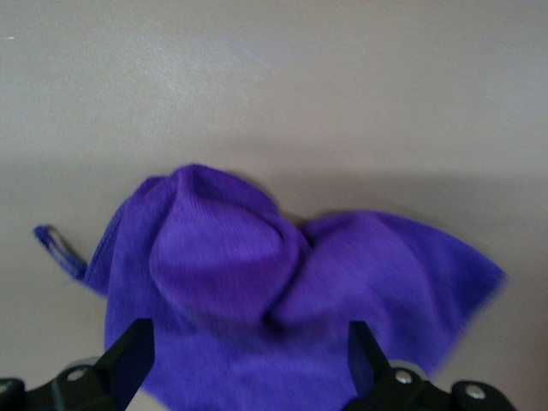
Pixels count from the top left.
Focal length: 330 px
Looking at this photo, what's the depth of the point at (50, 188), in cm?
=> I'd say 20.8 cm.
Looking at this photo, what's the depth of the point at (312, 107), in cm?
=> I'd say 18.5 cm.
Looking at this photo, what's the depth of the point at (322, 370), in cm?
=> I'd say 19.2 cm.
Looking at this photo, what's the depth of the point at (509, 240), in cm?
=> I'd say 19.2 cm.
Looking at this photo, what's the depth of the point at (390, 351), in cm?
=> I'd say 18.5 cm.
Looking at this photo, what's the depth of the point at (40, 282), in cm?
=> I'd say 22.2 cm.
